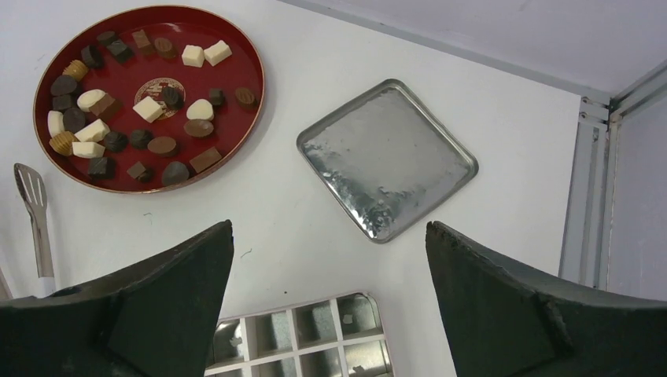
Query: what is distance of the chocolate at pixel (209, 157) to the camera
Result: roughly 429 millimetres
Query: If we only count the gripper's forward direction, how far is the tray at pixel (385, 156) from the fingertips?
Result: roughly 242 millimetres
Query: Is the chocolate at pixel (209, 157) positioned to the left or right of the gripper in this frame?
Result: left
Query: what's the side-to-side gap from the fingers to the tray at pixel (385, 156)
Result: 74 millimetres right
